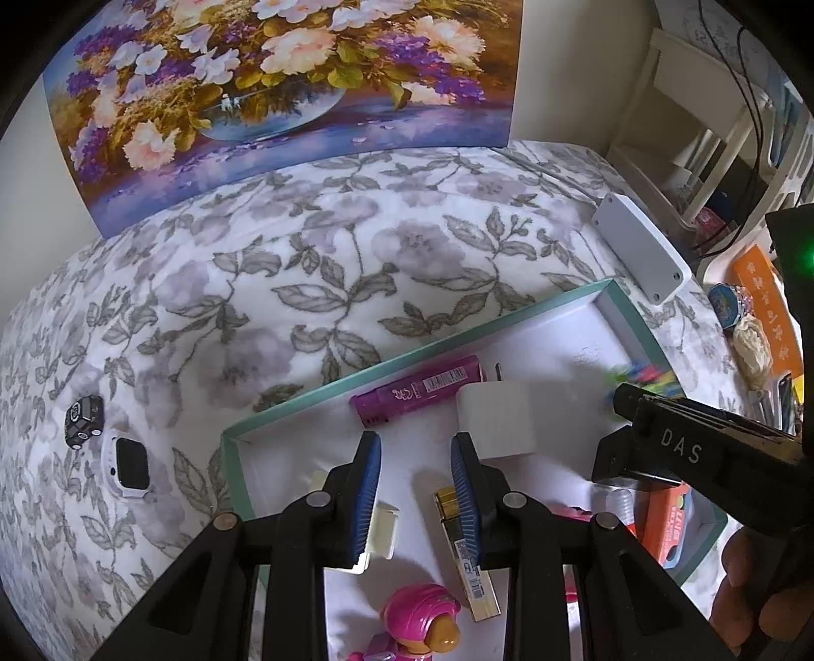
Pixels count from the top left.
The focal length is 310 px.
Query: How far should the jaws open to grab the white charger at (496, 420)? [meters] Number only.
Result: 0.041
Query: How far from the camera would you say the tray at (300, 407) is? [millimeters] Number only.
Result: 165
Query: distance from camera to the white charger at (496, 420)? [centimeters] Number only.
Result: 15.8
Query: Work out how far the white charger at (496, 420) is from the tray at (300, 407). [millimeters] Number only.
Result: 107
